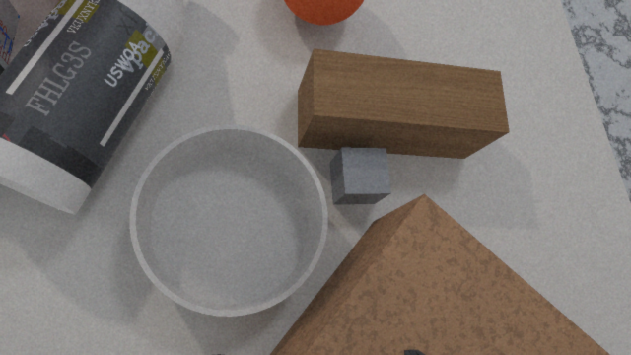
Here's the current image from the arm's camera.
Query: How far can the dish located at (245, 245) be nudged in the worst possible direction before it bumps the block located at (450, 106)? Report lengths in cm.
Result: 1.7
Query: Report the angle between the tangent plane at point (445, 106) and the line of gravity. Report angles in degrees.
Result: 90
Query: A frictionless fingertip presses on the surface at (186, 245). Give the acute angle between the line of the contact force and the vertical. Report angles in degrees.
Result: 0
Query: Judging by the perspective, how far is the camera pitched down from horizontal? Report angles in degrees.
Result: 69
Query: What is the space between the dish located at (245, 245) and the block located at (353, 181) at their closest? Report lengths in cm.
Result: 1.6
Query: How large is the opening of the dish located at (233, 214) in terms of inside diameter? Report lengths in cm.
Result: 9.9
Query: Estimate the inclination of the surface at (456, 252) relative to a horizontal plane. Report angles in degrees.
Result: 0
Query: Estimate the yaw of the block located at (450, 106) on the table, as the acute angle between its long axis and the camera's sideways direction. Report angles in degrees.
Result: 0
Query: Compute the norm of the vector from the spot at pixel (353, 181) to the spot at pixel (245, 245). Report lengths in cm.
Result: 7.5
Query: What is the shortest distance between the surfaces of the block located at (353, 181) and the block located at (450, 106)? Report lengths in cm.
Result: 0.8
